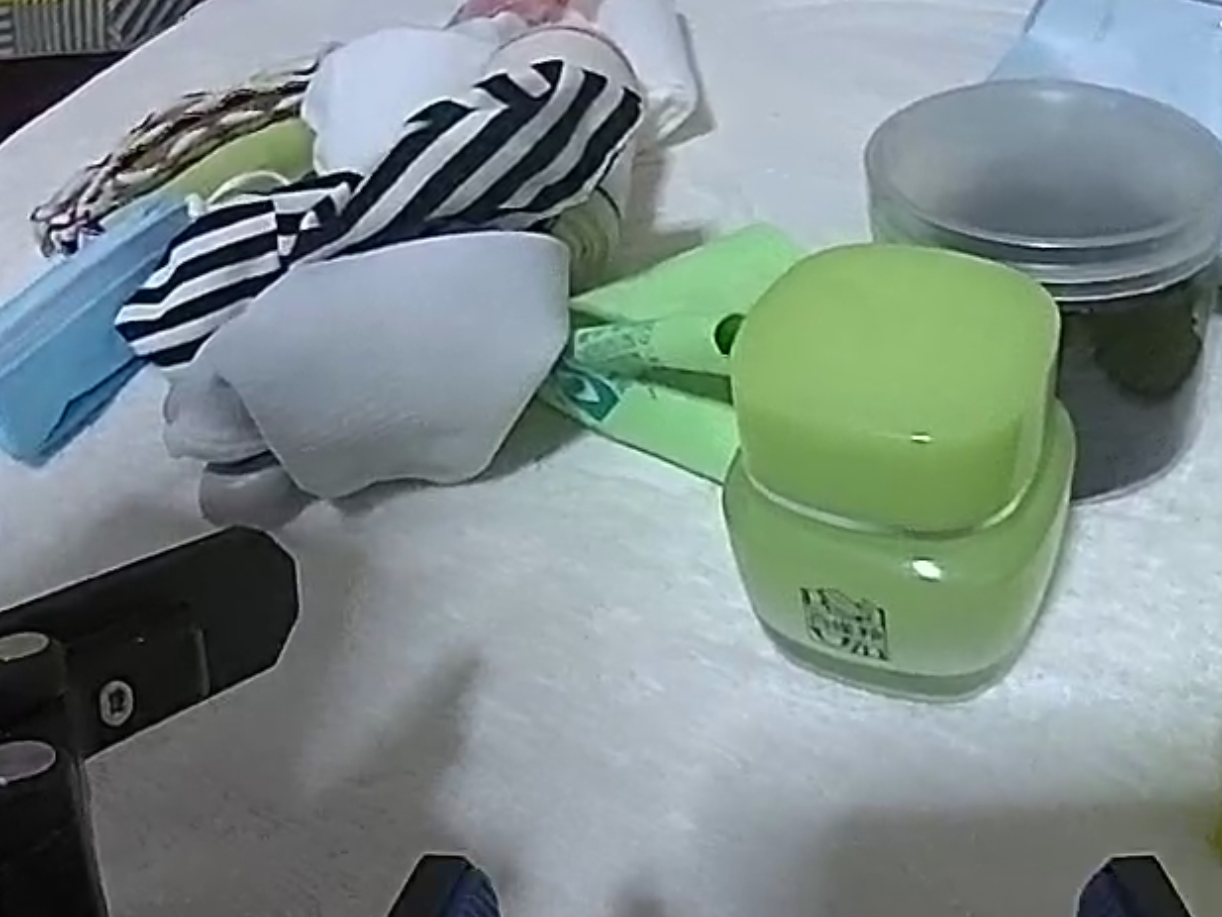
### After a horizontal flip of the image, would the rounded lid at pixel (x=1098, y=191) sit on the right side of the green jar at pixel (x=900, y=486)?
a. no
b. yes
a

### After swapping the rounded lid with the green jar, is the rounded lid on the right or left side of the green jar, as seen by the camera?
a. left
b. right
a

